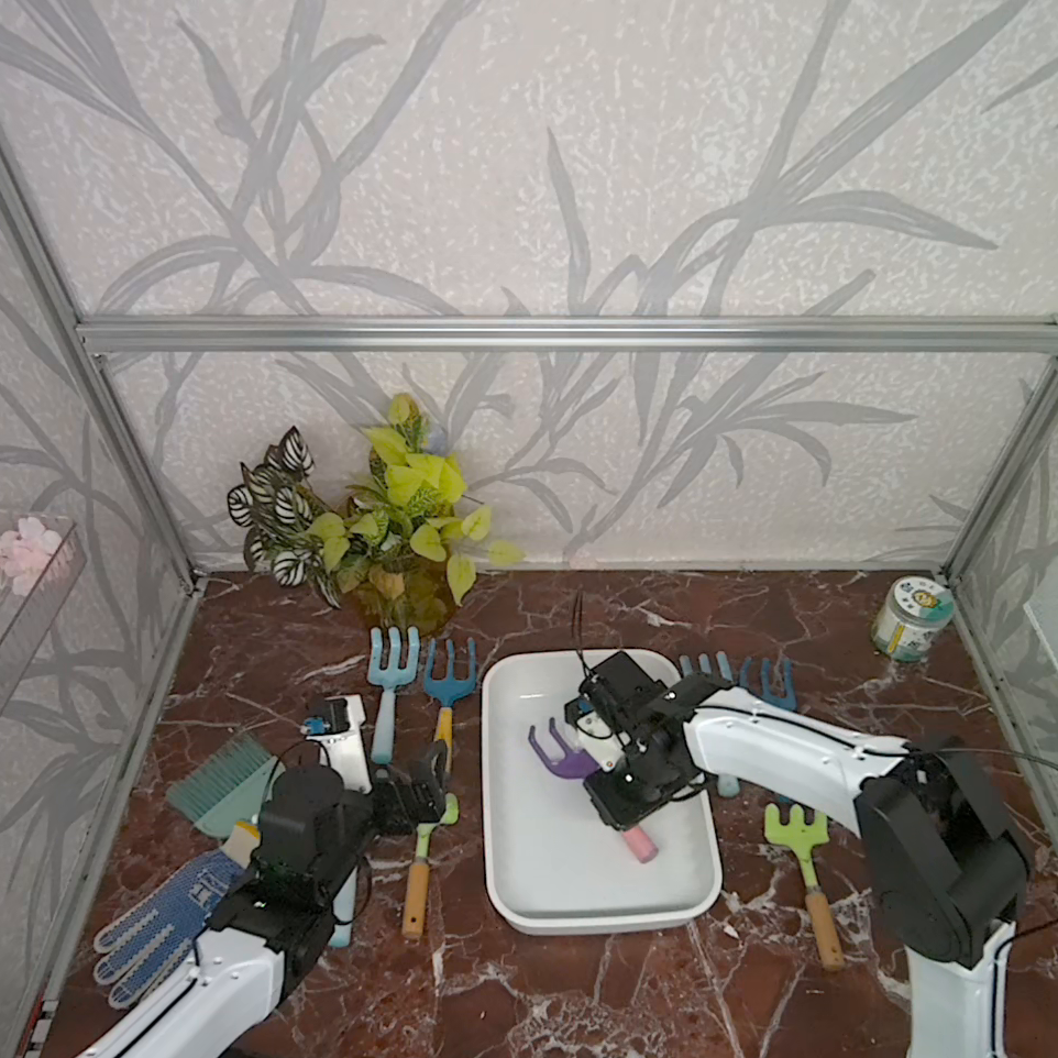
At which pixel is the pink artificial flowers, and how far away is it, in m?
(19, 558), 0.781 m
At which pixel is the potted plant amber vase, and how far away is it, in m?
(395, 542), 1.022 m
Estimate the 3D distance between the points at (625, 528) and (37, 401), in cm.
77.1
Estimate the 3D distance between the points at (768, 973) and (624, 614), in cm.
51.9
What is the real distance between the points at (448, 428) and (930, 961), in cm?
83.0
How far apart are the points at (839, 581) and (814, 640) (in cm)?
12.9
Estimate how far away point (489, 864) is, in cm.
85.6
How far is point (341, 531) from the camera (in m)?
0.979
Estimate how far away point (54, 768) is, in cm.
95.5
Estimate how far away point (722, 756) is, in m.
0.659
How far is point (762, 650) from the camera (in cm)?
113.6
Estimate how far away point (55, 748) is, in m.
0.956
